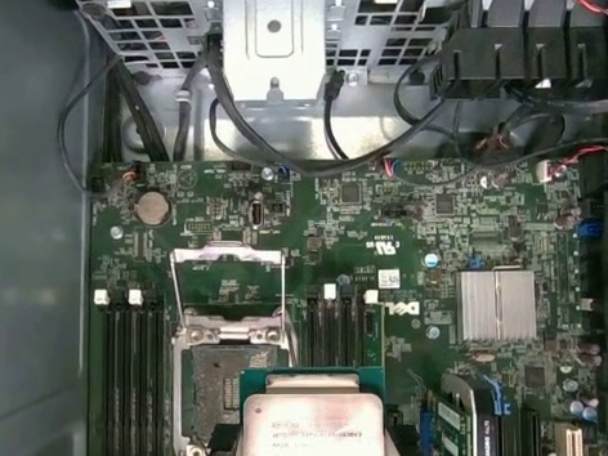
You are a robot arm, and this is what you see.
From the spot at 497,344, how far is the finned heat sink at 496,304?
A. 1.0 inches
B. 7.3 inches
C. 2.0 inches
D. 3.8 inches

A

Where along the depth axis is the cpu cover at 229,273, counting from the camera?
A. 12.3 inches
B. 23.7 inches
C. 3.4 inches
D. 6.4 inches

A

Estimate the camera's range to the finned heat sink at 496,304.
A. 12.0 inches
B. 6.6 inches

A

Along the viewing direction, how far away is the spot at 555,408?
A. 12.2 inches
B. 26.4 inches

A

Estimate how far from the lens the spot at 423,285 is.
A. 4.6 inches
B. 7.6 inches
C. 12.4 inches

C

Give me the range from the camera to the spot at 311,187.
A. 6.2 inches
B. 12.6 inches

B

